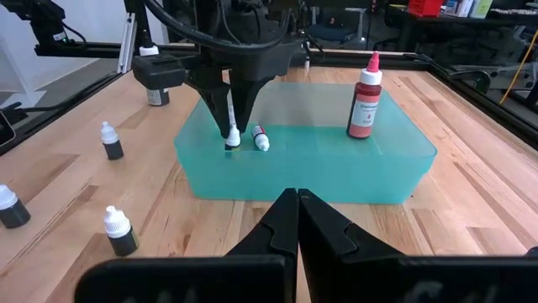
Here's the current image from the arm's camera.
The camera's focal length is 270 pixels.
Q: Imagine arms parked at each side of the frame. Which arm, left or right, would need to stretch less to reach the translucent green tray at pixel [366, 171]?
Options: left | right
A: right
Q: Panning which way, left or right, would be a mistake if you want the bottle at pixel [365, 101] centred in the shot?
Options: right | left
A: left
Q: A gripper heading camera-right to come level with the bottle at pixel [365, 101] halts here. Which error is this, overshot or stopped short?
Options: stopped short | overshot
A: stopped short
